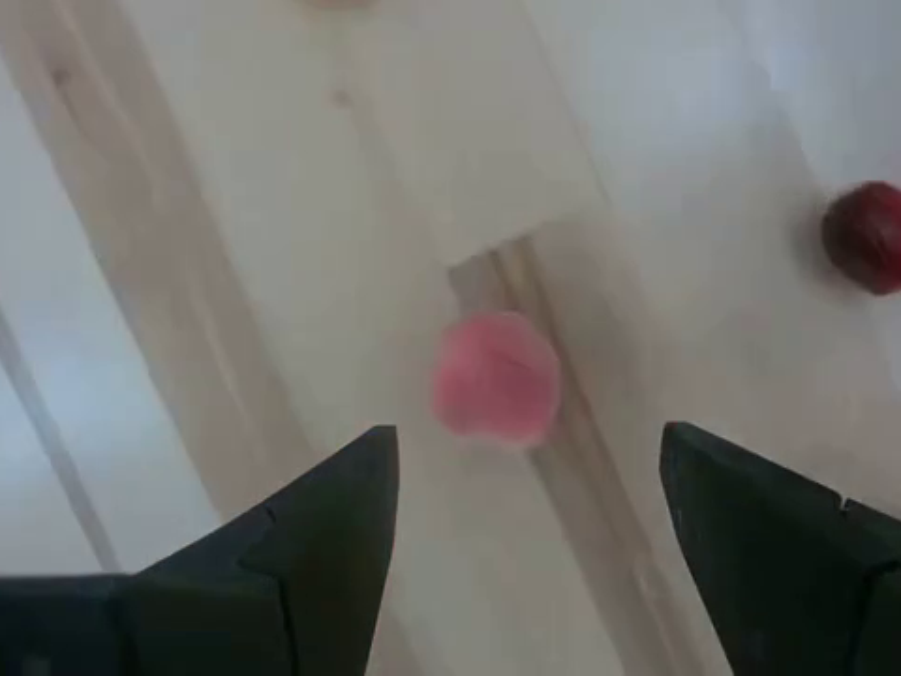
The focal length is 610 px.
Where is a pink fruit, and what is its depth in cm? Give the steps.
Pixel: (496, 376)
Endpoints: (496, 310), (496, 442)
Span in the image = 442 − 310 = 132 px
True span ≈ 3.2 cm
Depth = focal length × true span / span in the image = 610 × 3.2 / 132 = 14.8 cm
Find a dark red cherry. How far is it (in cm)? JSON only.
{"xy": [879, 237], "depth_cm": 12.2}
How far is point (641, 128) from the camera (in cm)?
14.3
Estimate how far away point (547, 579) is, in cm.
16.0
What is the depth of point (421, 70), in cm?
14.9
